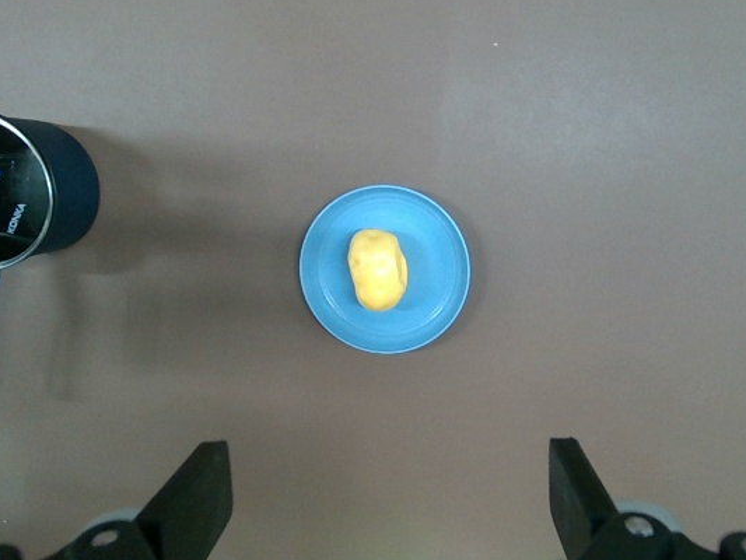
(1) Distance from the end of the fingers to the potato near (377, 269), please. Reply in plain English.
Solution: I estimate 0.435 meters.
